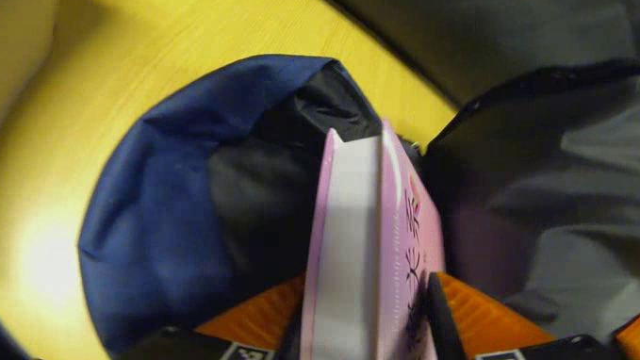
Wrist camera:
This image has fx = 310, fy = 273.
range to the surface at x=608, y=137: 0.082 meters
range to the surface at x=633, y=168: 0.071 meters
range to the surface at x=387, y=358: 0.079 meters
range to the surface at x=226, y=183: 0.192 meters
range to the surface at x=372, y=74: 0.317 meters
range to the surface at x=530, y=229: 0.105 meters
